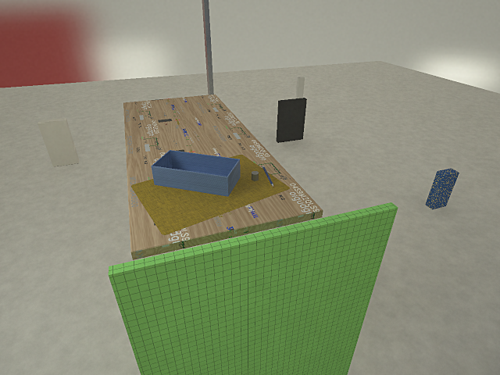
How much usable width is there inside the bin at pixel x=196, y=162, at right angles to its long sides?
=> 12 centimetres
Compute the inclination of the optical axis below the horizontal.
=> 32°
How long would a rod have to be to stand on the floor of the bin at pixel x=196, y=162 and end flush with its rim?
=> 7 centimetres
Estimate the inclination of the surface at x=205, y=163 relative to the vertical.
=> 0°
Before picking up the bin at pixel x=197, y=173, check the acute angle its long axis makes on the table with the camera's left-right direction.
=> 16°
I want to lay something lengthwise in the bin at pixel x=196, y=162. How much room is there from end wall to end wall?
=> 25 centimetres
